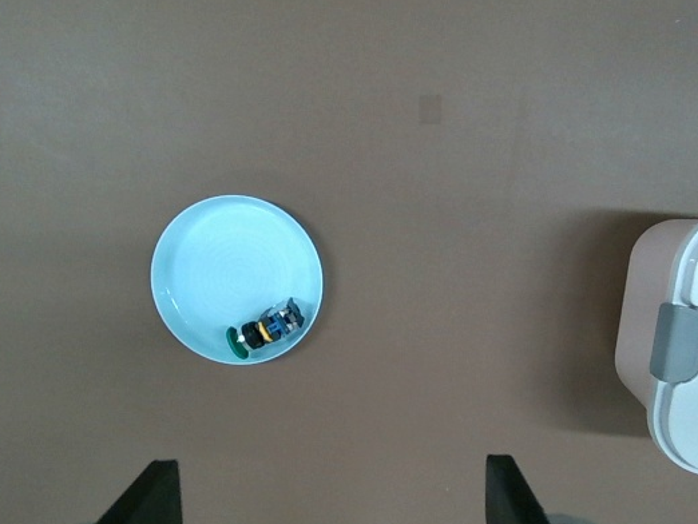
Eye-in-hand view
- What's the camera depth reading for pixel (x=100, y=34)? Reply in plain English.
- Approximately 545 mm.
- How far is it from pixel (x=373, y=461) over to the table at (x=330, y=471)? Reply in plain English.
- Roughly 52 mm.
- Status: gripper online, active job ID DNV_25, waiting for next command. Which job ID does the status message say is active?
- The active job ID is DNV_25.
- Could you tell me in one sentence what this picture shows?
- A light blue plate holding a small toy-like object sits on a plain brownish-grey surface, with part of a pale container with a grey clasp at the right and two dark gripper fingers at the bottom edge.
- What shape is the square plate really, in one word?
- Round
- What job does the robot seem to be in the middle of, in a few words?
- Possibly picking up or placing a small object
